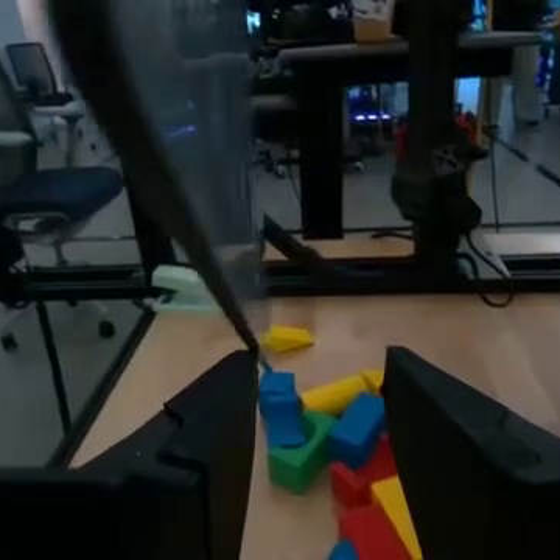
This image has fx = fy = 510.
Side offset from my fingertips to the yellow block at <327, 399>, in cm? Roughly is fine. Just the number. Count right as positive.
+4
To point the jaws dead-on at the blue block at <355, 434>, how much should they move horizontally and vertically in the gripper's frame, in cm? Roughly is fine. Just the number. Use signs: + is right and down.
[+6, +19]
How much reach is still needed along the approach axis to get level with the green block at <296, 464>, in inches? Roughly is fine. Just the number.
8
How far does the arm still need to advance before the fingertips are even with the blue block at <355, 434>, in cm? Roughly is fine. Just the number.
23
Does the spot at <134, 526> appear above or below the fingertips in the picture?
below
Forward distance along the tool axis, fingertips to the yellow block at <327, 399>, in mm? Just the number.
283
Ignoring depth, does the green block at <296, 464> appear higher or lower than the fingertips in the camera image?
lower
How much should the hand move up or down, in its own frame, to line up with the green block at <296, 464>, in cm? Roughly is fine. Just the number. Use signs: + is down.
+20
